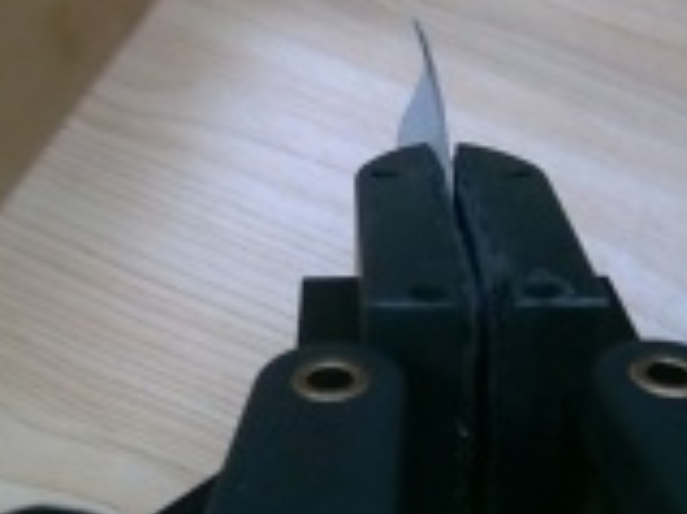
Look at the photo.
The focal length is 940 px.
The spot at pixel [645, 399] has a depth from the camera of 68 millimeters.
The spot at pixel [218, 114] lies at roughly 259 millimeters from the camera.
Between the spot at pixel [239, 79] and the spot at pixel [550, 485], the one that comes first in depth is the spot at pixel [550, 485].
